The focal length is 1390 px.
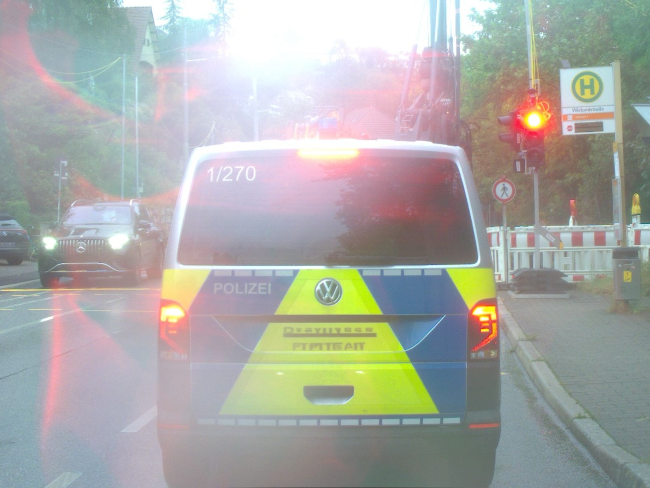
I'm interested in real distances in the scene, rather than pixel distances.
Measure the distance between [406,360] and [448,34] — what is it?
5201 centimetres

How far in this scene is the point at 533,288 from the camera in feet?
72.6

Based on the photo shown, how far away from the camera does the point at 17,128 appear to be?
1199 inches

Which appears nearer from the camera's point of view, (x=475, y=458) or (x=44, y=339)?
(x=475, y=458)

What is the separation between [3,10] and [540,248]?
86.5 ft

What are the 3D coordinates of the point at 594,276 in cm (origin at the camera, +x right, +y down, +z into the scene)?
(464, 56, 2387)

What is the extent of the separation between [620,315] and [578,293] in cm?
380

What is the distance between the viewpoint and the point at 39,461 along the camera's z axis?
350 inches

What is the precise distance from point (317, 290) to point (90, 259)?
2144 centimetres

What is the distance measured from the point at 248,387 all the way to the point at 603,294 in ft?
55.4

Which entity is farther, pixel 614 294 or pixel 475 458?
pixel 614 294

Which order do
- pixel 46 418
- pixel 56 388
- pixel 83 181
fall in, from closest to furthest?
pixel 46 418 → pixel 56 388 → pixel 83 181

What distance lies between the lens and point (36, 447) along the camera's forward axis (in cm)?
938

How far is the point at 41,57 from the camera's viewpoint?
47.7 meters

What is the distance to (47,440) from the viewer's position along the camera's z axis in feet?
31.7

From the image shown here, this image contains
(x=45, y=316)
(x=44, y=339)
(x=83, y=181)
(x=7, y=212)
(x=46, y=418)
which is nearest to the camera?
(x=46, y=418)

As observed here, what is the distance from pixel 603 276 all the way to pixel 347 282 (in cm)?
1754

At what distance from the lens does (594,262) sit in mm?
24137

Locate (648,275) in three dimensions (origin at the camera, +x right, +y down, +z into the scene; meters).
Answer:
(4.36, 0.42, 18.73)

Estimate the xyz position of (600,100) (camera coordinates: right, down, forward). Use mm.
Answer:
(3778, -1952, 19039)

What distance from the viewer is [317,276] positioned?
22.9ft

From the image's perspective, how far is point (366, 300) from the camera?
23.0ft

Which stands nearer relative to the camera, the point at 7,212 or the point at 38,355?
the point at 38,355
